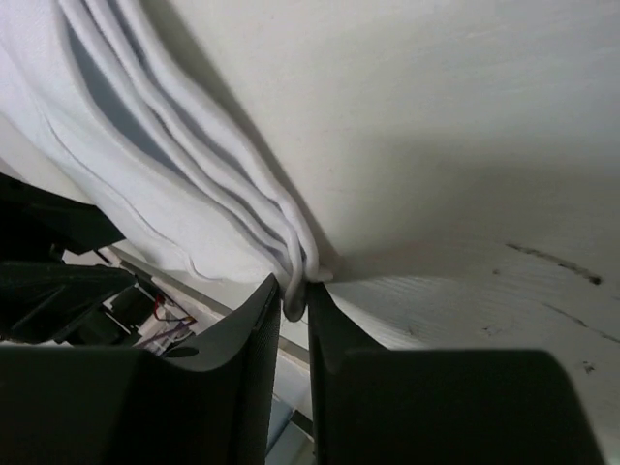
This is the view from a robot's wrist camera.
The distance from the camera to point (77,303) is 23.7 centimeters.
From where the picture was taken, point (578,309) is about 7.5 centimeters away.
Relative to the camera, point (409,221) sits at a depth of 8.7 centimeters.
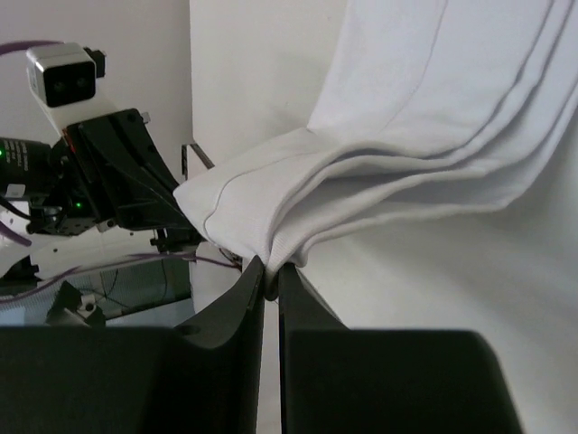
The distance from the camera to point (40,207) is 38.9 centimeters.
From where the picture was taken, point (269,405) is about 6.3 centimeters away.
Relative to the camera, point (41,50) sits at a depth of 26.6 centimeters.
